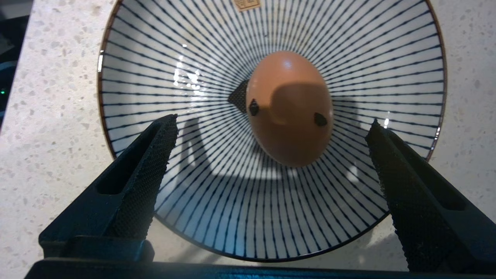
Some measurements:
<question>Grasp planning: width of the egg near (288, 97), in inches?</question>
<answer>About 1.6 inches, judging by the image.</answer>
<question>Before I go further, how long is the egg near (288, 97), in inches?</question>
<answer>around 2.3 inches</answer>
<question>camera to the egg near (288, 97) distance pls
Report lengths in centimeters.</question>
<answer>It's 11.2 centimeters away.</answer>
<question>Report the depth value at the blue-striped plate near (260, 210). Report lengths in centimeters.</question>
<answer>Roughly 15.5 centimeters from the viewpoint.</answer>
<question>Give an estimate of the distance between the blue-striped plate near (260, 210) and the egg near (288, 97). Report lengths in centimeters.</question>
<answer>About 7.7 centimeters, straight-line.</answer>
